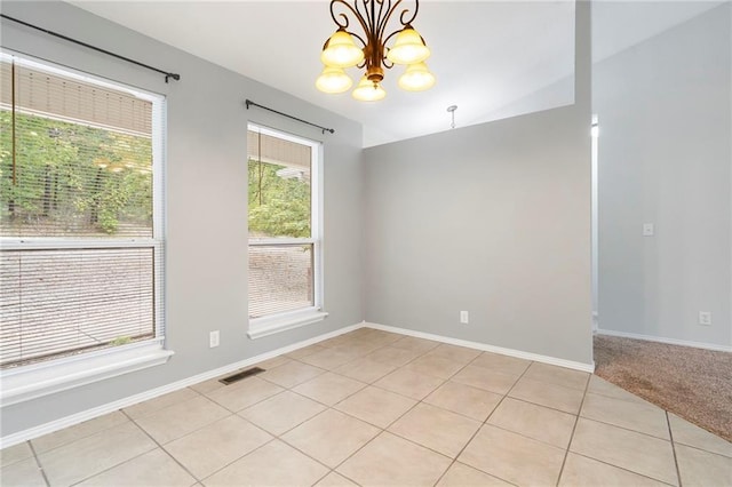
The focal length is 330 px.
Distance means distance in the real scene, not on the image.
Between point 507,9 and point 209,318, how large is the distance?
11.2 ft

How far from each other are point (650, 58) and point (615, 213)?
5.43ft

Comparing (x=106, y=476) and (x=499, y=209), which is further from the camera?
(x=499, y=209)

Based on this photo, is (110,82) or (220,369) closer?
(110,82)

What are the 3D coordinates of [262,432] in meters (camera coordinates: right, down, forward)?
(-0.61, 1.12, 1.97)

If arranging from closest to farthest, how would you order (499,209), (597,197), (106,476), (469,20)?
1. (106,476)
2. (469,20)
3. (499,209)
4. (597,197)

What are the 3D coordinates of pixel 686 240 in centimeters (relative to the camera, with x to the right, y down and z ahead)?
(329, -3, 343)

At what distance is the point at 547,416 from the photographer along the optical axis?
83.4 inches

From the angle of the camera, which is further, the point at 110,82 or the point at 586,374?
the point at 586,374

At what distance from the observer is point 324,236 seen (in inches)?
148

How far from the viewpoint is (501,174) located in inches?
127

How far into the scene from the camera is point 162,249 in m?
2.47

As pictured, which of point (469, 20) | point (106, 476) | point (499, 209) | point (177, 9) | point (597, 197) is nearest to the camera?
point (106, 476)

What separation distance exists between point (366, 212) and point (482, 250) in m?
1.54

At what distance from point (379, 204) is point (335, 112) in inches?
46.6

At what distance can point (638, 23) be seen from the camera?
3311 millimetres

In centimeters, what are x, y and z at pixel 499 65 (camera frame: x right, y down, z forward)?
(137, -183, 345)

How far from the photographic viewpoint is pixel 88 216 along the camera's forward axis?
2186mm

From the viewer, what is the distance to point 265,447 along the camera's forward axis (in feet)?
6.01

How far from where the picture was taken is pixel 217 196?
2.78 m

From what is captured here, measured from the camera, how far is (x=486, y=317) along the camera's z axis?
132 inches

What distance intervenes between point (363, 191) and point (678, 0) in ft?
11.4

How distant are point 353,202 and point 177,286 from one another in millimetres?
2214
